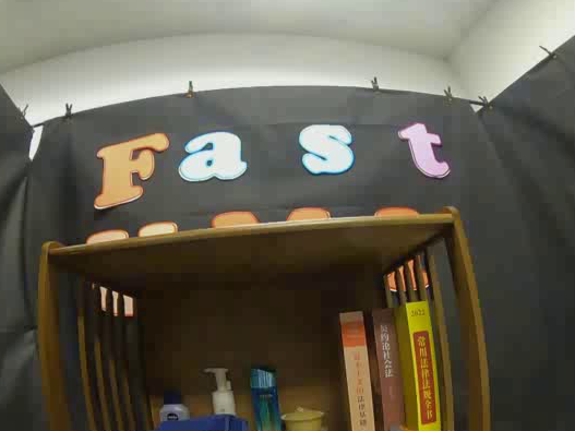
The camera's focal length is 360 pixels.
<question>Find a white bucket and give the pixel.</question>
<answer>This image doesn't seem to have a white bucket in it.</answer>
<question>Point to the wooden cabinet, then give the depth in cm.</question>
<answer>column 265, row 348, 71.5 cm</answer>
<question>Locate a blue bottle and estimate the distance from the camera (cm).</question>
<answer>column 265, row 405, 60.4 cm</answer>
